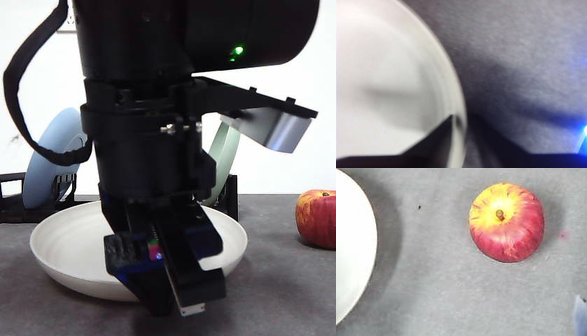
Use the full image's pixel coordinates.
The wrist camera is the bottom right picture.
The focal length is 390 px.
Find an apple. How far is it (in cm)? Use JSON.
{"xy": [507, 222], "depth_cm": 34.6}
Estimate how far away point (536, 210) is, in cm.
34.4
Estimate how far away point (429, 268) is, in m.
0.409
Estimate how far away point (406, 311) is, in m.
0.395
